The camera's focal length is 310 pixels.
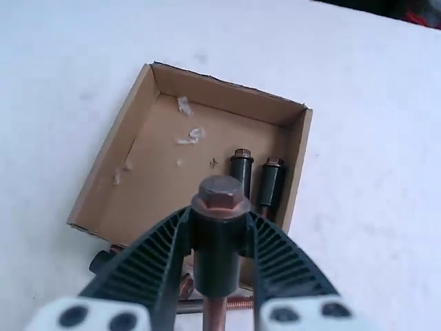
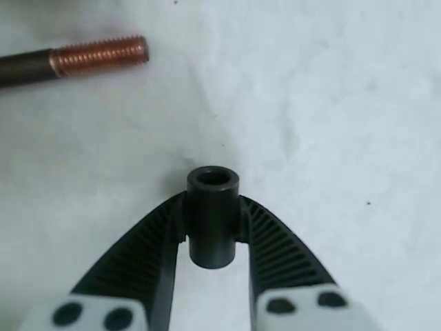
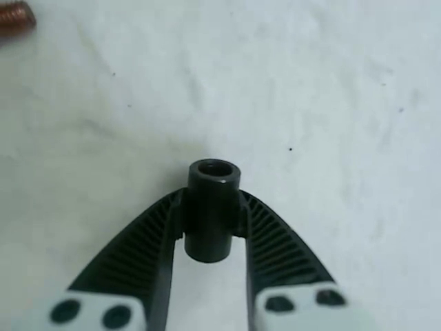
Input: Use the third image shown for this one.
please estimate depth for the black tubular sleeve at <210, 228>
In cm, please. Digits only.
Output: 12.5
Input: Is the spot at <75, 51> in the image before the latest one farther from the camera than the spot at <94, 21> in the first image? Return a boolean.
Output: false
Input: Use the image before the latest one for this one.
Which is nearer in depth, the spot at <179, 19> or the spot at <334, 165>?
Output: spot at <179, 19>
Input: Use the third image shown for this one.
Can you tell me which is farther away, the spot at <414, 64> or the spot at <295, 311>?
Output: spot at <414, 64>
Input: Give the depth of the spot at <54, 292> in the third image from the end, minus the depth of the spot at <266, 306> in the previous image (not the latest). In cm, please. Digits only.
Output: 18.3
